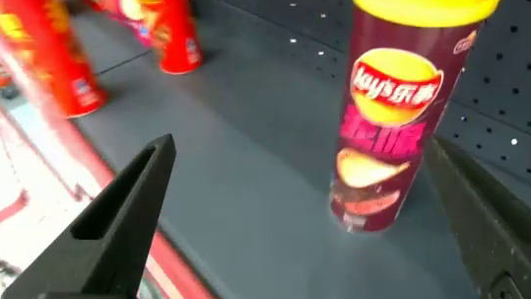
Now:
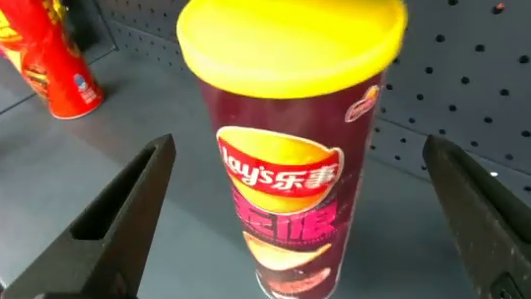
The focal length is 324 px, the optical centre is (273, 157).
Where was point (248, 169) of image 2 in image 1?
[376, 83]
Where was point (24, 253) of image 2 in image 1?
hidden
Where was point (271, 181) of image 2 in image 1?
[389, 94]
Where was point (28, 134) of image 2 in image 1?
[143, 82]
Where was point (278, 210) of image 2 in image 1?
[385, 121]
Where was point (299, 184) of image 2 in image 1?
[408, 98]
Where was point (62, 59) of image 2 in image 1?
[181, 24]
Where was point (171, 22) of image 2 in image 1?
[270, 3]
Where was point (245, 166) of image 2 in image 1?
[375, 80]
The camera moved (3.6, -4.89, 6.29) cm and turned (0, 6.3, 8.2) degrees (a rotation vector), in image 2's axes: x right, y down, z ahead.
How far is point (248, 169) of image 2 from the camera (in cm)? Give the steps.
In image 1: (376, 83)
Lens distortion: small
Corrected for the turn = (376, 83) rotated by (0, -6.3, -8.2) degrees = (327, 74)
Shift in y = 74 - 169 = -95 px
Pixels from centre = 74 - 157 = -83 px
Depth = (focal length * move down - pixels from centre * move ahead) / shift = (324 * (-4.89) - (-83) * 6.29) / (-95) = (-1584.36 - (-522.07)) / (-95) = -1062.29 / (-95) = 11.2 cm
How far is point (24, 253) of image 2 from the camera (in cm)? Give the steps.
In image 1: hidden, so can't triangulate
Depth by eye: about 26.6 cm
